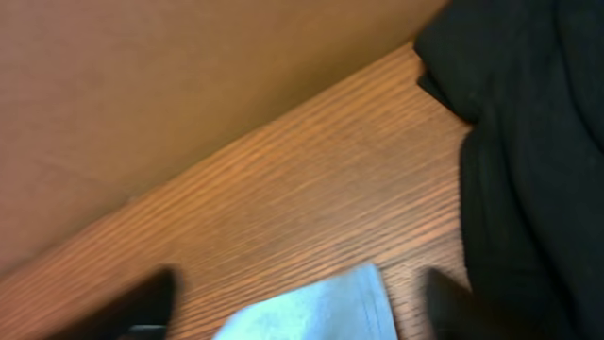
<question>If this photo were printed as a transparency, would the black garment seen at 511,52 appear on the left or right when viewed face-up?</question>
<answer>right</answer>
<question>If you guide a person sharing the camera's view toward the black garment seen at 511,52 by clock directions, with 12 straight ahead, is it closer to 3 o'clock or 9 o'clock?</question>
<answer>3 o'clock</answer>
